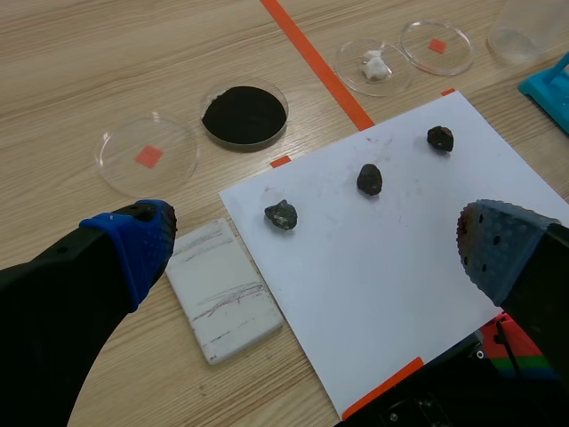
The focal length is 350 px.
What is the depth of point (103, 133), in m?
0.34
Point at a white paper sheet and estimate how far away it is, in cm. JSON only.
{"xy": [370, 285], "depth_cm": 29.4}
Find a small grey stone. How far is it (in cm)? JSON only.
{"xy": [370, 181], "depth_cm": 32.0}
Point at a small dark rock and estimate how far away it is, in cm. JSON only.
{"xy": [281, 213], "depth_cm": 29.8}
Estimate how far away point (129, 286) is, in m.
0.09
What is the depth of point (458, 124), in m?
0.38
